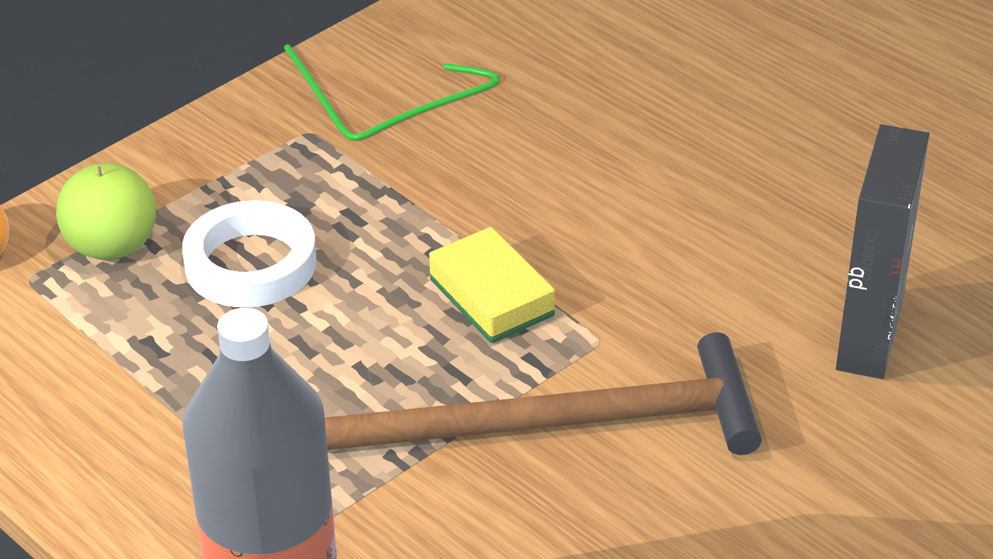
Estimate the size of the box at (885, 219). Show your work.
Actual size ≈ 19.9 cm
Endpoints: (860, 375), (900, 127)
Size in the image = sqrt((900 - 860)^2 + (375 - 127)^2) = 251 px
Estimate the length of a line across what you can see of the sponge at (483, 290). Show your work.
Actual size ≈ 6.8 cm
Endpoints: (461, 312), (520, 256)
Size in the image = sqrt((520 - 461)^2 + (312 - 256)^2) = 81 px
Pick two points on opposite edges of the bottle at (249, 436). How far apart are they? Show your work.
Actual size ≈ 8.5 cm
Endpoints: (185, 442), (324, 430)
Size in the image = sqrt((324 - 185)^2 + (442 - 430)^2) = 140 px
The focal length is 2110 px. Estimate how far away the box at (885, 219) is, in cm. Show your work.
Depth = focal length * actual size / size in the image = 2110 * 19.9 / 251 = 167.3 cm
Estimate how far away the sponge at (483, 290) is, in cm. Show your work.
Depth = focal length * actual size / size in the image = 2110 * 6.8 / 81 = 177.1 cm
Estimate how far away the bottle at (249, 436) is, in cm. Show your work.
Depth = focal length * actual size / size in the image = 2110 * 8.5 / 140 = 128.1 cm
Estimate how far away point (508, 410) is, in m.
1.609
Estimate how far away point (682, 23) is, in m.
2.042
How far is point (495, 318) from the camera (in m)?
1.684
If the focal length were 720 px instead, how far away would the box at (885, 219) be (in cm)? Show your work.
Depth = focal length * actual size / size in the image = 720 * 19.9 / 251 = 57.1 cm
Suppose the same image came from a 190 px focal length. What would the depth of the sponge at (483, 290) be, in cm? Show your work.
Depth = focal length * actual size / size in the image = 190 * 6.8 / 81 = 16.0 cm
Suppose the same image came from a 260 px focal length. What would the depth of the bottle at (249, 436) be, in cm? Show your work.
Depth = focal length * actual size / size in the image = 260 * 8.5 / 140 = 15.8 cm
